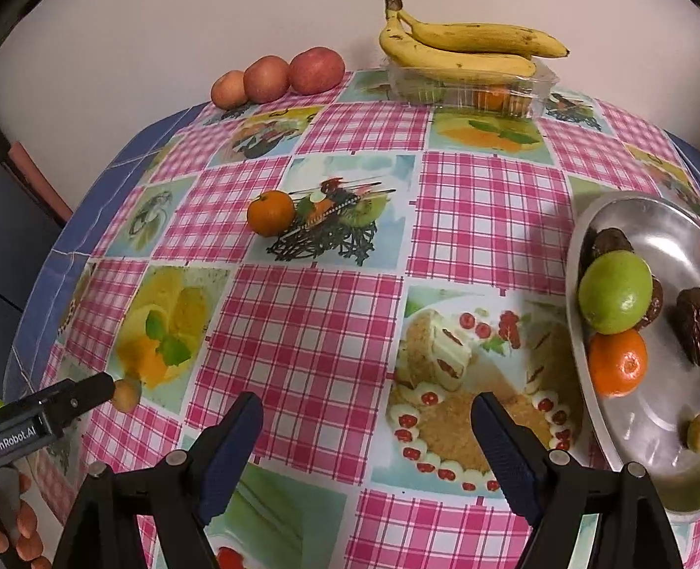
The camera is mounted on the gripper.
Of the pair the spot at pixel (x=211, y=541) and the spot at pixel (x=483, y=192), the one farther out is the spot at pixel (x=483, y=192).
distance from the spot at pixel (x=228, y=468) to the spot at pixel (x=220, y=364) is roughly 11.7 centimetres
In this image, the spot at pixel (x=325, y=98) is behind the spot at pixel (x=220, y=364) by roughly 17.0 centimetres.
